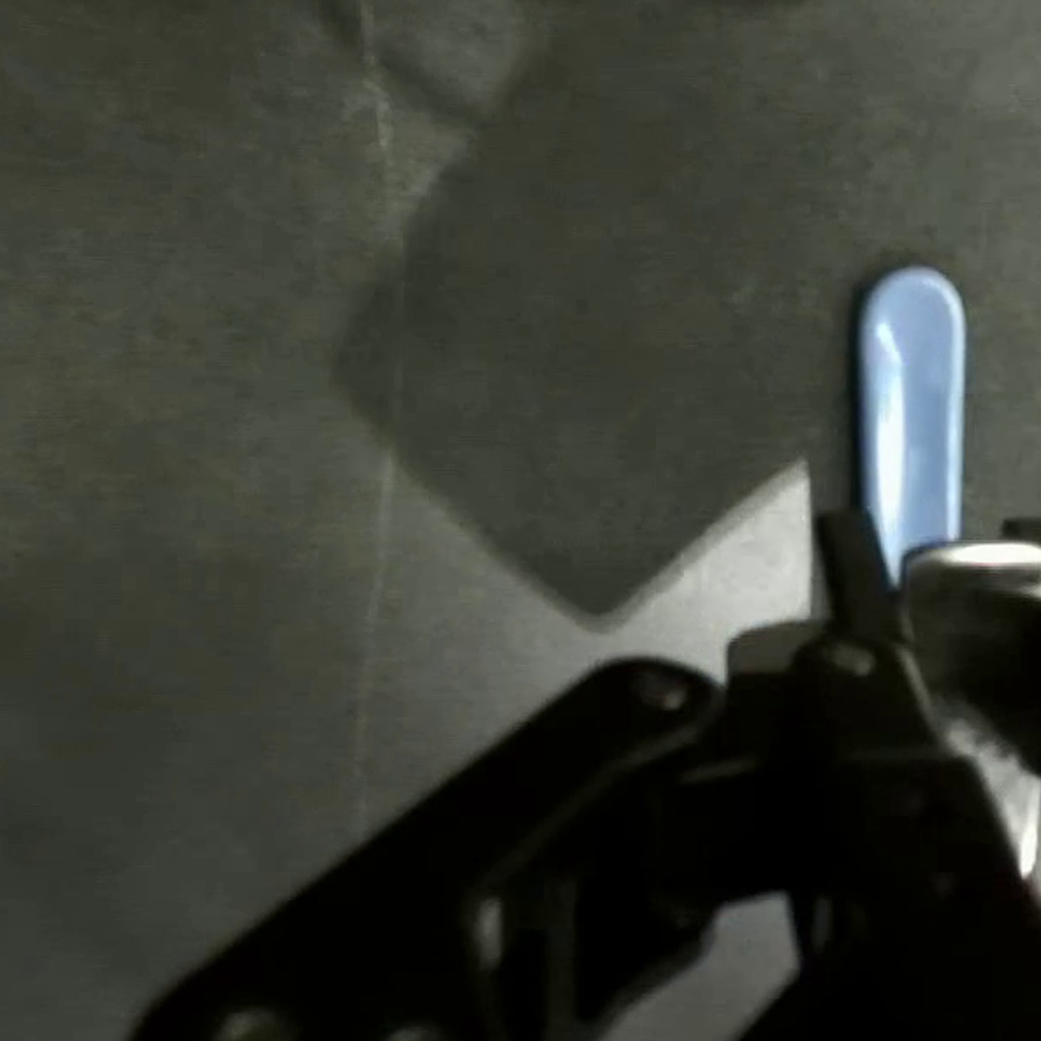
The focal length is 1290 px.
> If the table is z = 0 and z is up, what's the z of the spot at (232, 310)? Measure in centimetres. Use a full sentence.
Relative to the table, the height of the spot at (232, 310) is 0.0 centimeters.
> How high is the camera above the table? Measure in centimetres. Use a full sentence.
The camera is 22.9 centimeters above the table.
